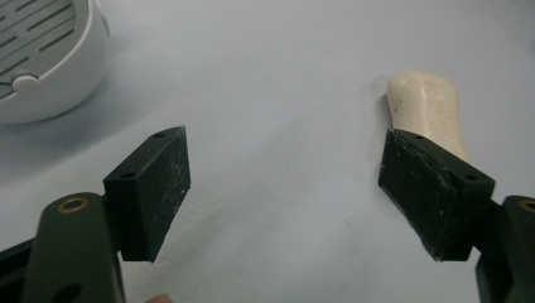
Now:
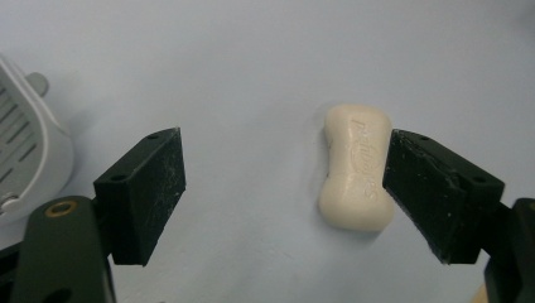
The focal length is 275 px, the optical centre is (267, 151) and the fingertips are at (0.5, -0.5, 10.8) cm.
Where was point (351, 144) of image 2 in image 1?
[426, 103]
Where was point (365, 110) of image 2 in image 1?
[435, 75]
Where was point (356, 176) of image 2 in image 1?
[434, 133]
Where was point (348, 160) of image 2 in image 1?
[425, 118]
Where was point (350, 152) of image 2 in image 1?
[426, 110]
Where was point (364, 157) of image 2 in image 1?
[440, 117]
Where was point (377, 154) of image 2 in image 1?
[453, 117]
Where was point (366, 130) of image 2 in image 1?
[440, 93]
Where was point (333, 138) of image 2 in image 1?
[402, 99]
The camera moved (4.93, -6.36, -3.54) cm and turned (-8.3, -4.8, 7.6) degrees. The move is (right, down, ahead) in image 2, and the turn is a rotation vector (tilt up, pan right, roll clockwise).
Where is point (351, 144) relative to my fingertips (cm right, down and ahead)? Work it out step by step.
Match in image 1: (426, 103)
Lens distortion: small
With the camera's turn undone = (426, 103) rotated by (8.3, 4.8, -7.6) degrees = (455, 32)
Disparity in y = 32 - 144 = -112 px
Pixels from centre = 32 - 151 = -119 px
Depth = (focal length * move down - pixels from centre * move ahead) / disparity = (275 * (-6.36) - (-119) * (-3.54)) / (-112) = (-1749 - 421.26) / (-112) = -2170.26 / (-112) = 19.4 cm
Right of the camera = (x - centre x) * depth / focal length = (351 - 267) * 19.4 / 275 = 5.9 cm
Down from the camera = (y - centre y) * depth / focal length = (144 - 151) * 19.4 / 275 = -0.5 cm
Offset = (right, down, depth) - fingertips = (5.9, -0.5, 19.4) - (0.5, -0.5, 10.8) = (5.4, 0.0, 8.6) cm
Between the fingers? no
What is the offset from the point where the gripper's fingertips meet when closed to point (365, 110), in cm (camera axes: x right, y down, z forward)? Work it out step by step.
Match in image 1: (435, 75)
Lens distortion: small
With the camera's turn undone = (435, 75) rotated by (8.3, 4.8, -7.6) degrees = (464, -2)
Disparity in y = -2 - 110 = -112 px
Pixels from centre = -2 - 151 = -153 px
Depth = (focal length * move down - pixels from centre * move ahead) / disparity = (275 * (-6.36) - (-153) * (-3.54)) / (-112) = (-1749 - 541.62) / (-112) = -2290.62 / (-112) = 20.5 cm
Right of the camera = (x - centre x) * depth / focal length = (365 - 267) * 20.5 / 275 = 7.3 cm
Down from the camera = (y - centre y) * depth / focal length = (110 - 151) * 20.5 / 275 = -3.1 cm
Offset = (right, down, depth) - fingertips = (7.3, -3.1, 20.5) - (0.5, -0.5, 10.8) = (6.8, -2.6, 9.7) cm
Between the fingers? no
